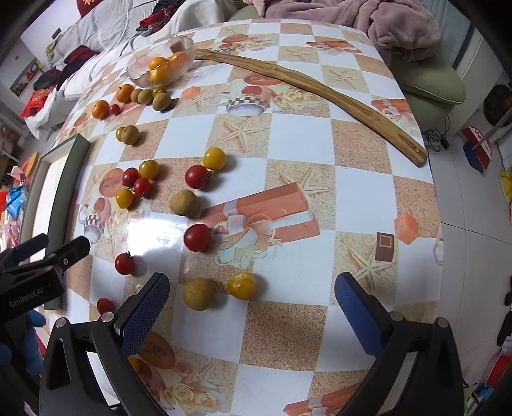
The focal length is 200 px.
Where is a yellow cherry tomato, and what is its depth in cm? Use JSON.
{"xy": [240, 285], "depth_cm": 14.0}
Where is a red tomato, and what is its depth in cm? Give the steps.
Pixel: (198, 236)
Endpoints: (197, 223), (197, 251)
Apparent span = 251 - 223 = 28 px
Physical span: about 2.3 cm
Depth = focal length * physical span / apparent span = 200 * 2.3 / 28 = 16.4 cm
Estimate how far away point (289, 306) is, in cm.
14.7
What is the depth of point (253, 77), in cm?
22.2
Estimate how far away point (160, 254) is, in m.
0.174
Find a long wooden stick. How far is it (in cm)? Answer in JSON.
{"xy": [372, 119], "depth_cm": 17.0}
